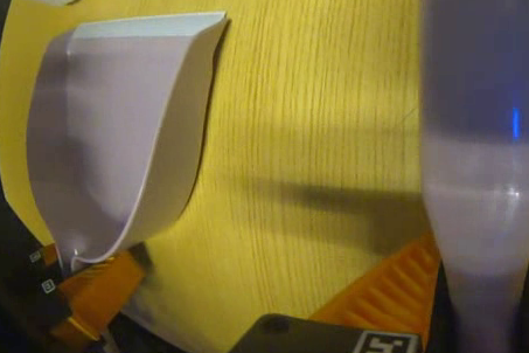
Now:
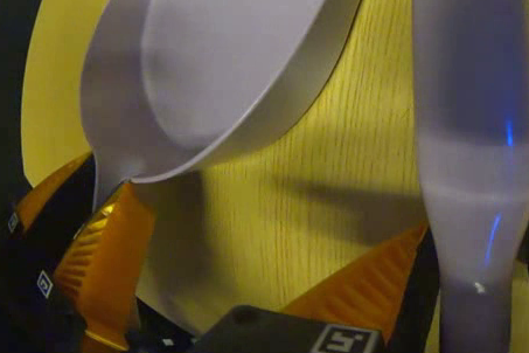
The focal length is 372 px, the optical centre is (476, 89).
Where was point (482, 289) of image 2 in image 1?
moved
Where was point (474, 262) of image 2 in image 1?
moved
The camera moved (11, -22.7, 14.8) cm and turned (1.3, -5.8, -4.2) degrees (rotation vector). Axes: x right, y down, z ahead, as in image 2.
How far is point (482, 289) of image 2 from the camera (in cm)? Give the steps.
Same point in image 1: it moved, so can't triangulate
Depth by eye ≈ 10.2 cm
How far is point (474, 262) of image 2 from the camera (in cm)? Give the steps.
Same point in image 1: it moved, so can't triangulate
Depth by eye ≈ 10.3 cm
